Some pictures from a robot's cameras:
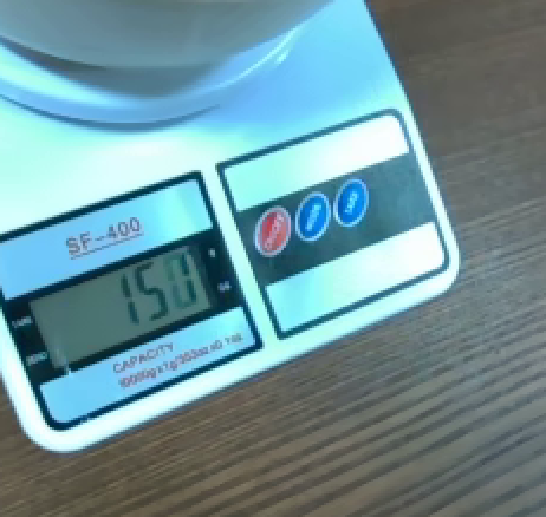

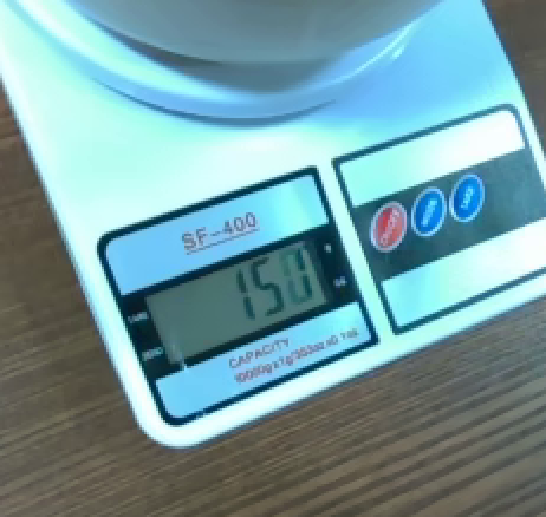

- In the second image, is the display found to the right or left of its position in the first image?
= right
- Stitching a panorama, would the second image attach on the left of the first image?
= yes
